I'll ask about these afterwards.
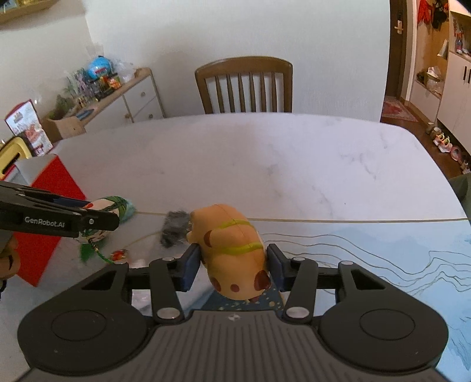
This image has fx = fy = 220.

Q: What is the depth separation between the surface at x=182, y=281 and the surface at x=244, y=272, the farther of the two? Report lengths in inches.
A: With the surface at x=182, y=281 set to zero depth, the surface at x=244, y=272 sits at 1.2 inches.
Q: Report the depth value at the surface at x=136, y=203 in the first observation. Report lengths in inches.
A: In camera coordinates, the surface at x=136, y=203 in the first observation has a depth of 12.9 inches.
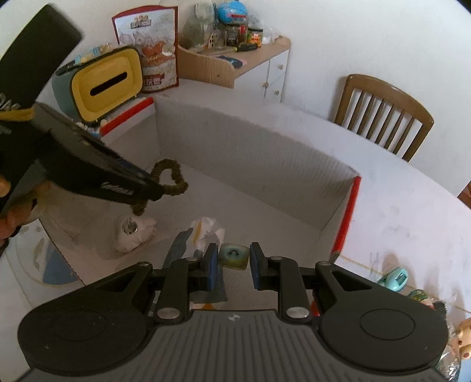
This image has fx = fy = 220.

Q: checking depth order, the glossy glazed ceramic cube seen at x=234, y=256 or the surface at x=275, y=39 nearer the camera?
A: Between the glossy glazed ceramic cube seen at x=234, y=256 and the surface at x=275, y=39, the lens is nearest to the glossy glazed ceramic cube seen at x=234, y=256.
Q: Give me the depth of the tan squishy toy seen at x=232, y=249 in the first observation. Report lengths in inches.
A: From the lens, the tan squishy toy seen at x=232, y=249 in the first observation is about 4.8 inches away.
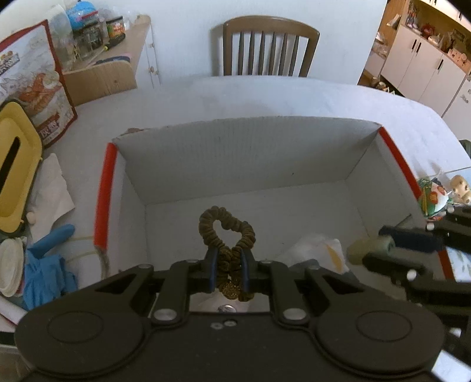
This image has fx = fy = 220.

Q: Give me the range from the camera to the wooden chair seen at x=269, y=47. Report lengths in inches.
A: The wooden chair seen at x=269, y=47 lies at roughly 32.6 inches from the camera.
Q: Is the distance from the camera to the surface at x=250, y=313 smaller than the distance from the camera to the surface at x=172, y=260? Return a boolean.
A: True
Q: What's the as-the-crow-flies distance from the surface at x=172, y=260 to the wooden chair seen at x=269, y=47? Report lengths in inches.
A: The Euclidean distance from the surface at x=172, y=260 to the wooden chair seen at x=269, y=47 measures 40.0 inches.
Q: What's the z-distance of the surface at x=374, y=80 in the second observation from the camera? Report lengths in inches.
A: From the look of it, the surface at x=374, y=80 in the second observation is 26.8 inches from the camera.
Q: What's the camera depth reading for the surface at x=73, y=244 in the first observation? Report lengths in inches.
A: Looking through the camera, the surface at x=73, y=244 in the first observation is about 11.2 inches away.
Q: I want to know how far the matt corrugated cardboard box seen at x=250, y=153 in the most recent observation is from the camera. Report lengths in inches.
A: Seen from the camera, the matt corrugated cardboard box seen at x=250, y=153 in the most recent observation lies at a depth of 8.3 inches.
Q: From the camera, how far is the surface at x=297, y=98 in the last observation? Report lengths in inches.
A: In camera coordinates, the surface at x=297, y=98 in the last observation has a depth of 15.0 inches.
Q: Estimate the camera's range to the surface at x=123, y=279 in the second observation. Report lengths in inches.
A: The camera's distance to the surface at x=123, y=279 in the second observation comes out to 2.9 inches.
